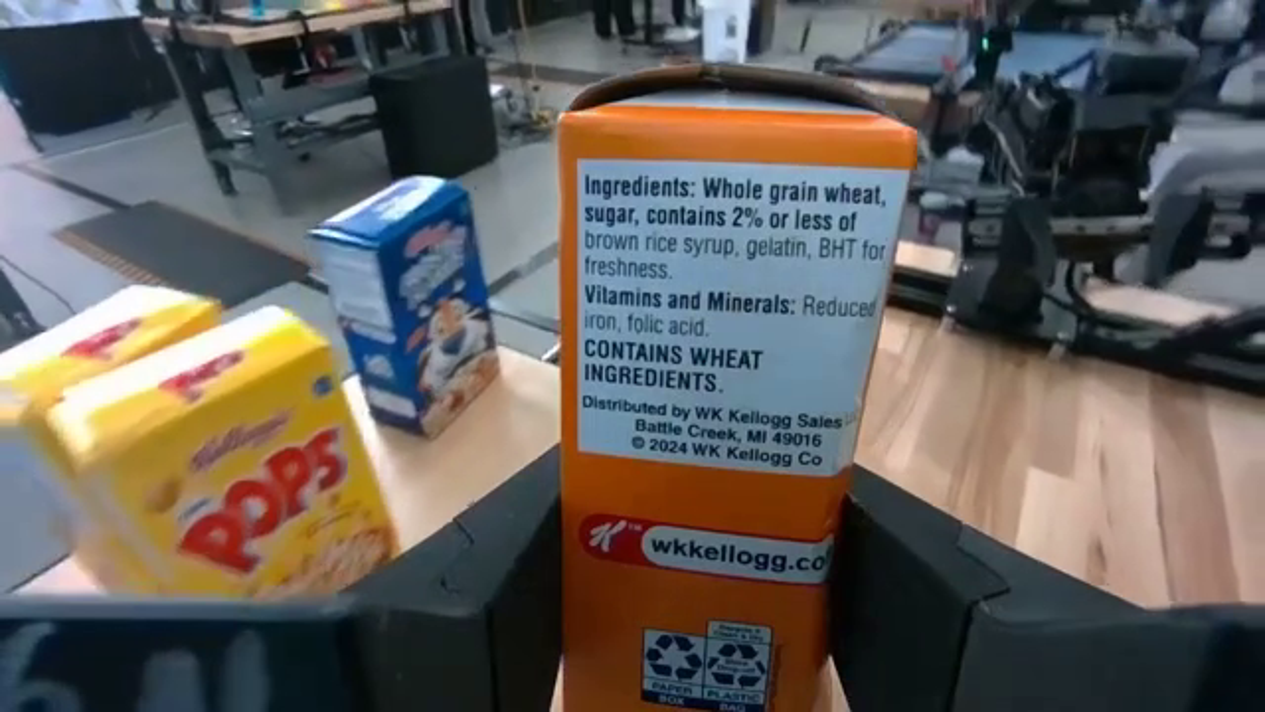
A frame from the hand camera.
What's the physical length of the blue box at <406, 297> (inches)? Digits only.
5.0
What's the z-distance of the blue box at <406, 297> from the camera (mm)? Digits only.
312
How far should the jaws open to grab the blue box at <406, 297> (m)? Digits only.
0.079
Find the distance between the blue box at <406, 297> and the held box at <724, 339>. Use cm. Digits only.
26.8
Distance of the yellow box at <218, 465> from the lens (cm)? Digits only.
20.4
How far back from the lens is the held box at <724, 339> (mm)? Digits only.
75
